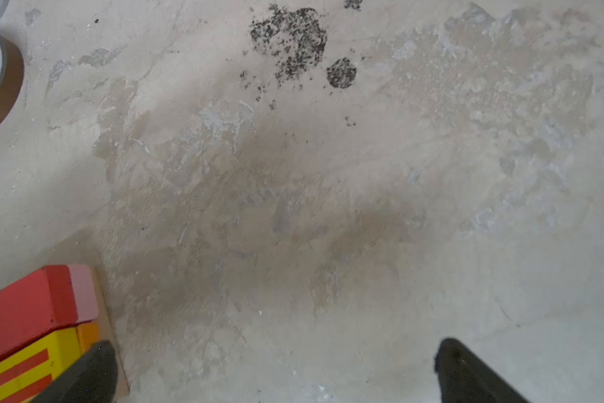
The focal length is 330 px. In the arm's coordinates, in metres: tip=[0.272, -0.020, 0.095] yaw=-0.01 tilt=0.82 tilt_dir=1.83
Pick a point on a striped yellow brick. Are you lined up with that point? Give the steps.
Striped yellow brick: pixel (12, 385)
Where the gripper would land if lowered straight down: (314, 327)
Gap right in the image ≈ -0.137 m
Gap up in the image ≈ -0.022 m
Image right, in the arm's axes = (cos(yaw), sin(yaw)) = (cos(-0.01), sin(-0.01)) = (1.000, -0.010)
Image up, in the arm's axes = (-sin(yaw), cos(yaw)) = (0.010, 1.000)
Move = gap right × image right + gap up × image up = -0.137 × (1.000, -0.010) + (-0.022) × (0.010, 1.000) = (-0.137, -0.021) m
New position = tip + move = (0.272, -0.020) + (-0.137, -0.021) = (0.135, -0.041) m
Length of the move = √((-0.137)² + (-0.021)²) = 0.139 m
Lined up (within 0.02 m)? 0.139 ≥ 0.02, so no
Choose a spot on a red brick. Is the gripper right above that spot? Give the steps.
Red brick: pixel (16, 318)
Where the gripper would land if lowered straight down: (314, 327)
Gap right in the image ≈ -0.140 m
Gap up in the image ≈ 0.005 m
Image right, in the arm's axes = (cos(yaw), sin(yaw)) = (cos(-0.01), sin(-0.01)) = (1.000, -0.010)
Image up, in the arm's axes = (-sin(yaw), cos(yaw)) = (0.010, 1.000)
Move = gap right × image right + gap up × image up = -0.140 × (1.000, -0.010) + 0.005 × (0.010, 1.000) = (-0.140, 0.006) m
New position = tip + move = (0.272, -0.020) + (-0.140, 0.006) = (0.132, -0.014) m
Length of the move = √((-0.140)² + 0.006²) = 0.140 m
Lined up (within 0.02 m)? 0.140 ≥ 0.02, so no
